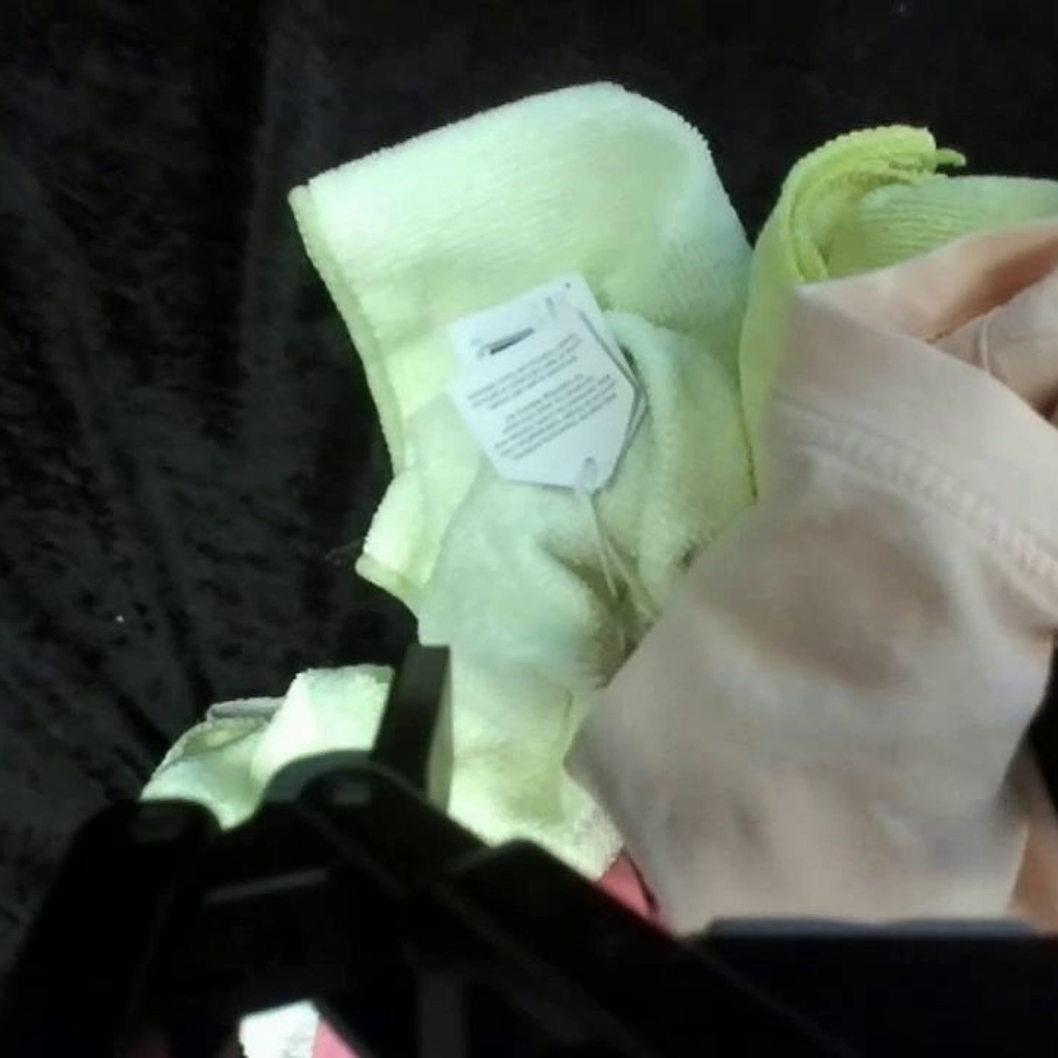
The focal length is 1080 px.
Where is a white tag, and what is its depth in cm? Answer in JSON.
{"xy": [550, 385], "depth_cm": 24.0}
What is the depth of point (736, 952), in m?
0.092
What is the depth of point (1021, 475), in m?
0.148
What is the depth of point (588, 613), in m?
0.232
